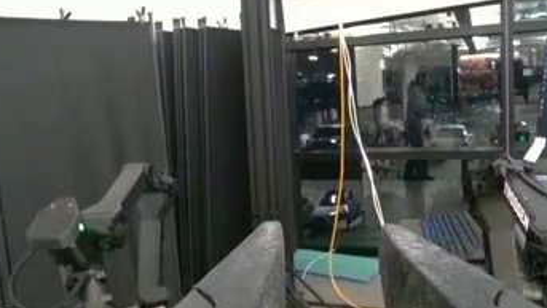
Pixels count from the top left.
**Is the spot at [522, 5] nearer the camera than the spot at [90, 101], or is it the reverse?**
spot at [90, 101]

**Tell which is farther away: the spot at [362, 72] or the spot at [182, 34].**
spot at [362, 72]

**i need the depth for the spot at [232, 55]
Give it in centimetres.**
352

**How far apart, point to point, are the spot at [362, 72] and the spot at [232, 171]? Give it in centimetres.**
163

**Depth of the spot at [94, 102] from the viewer? Give it in centimetres.**
277

